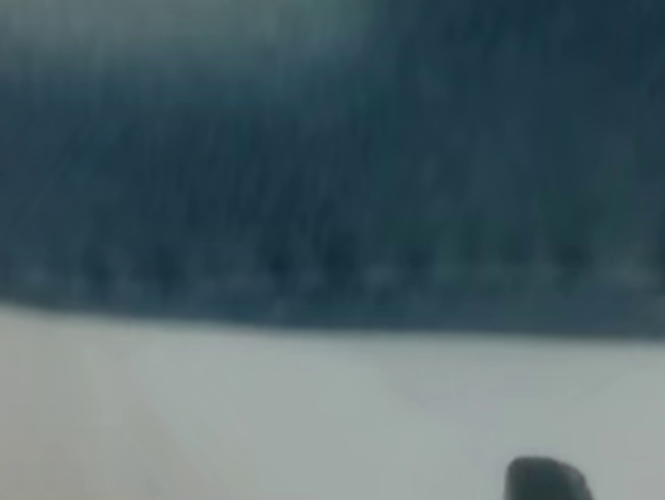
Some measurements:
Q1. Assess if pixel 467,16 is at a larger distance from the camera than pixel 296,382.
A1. nope

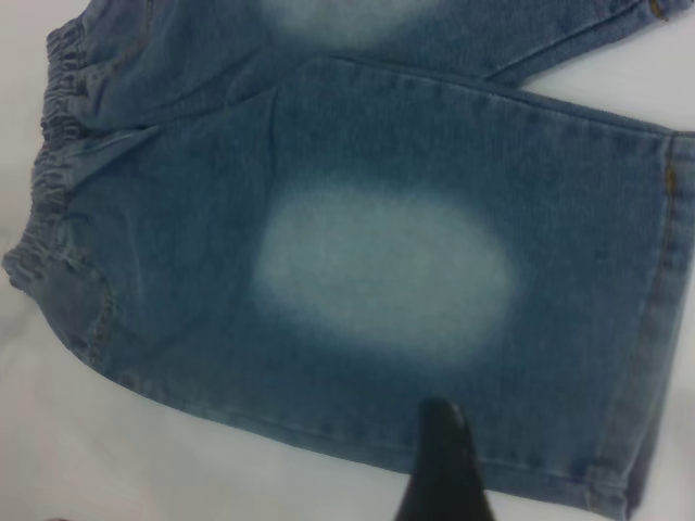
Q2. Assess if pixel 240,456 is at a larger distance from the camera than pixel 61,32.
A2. nope

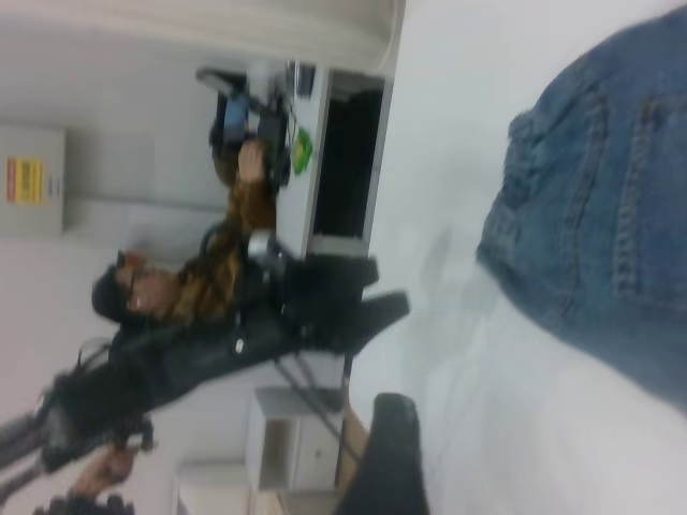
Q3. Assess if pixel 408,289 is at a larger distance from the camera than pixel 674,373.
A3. yep

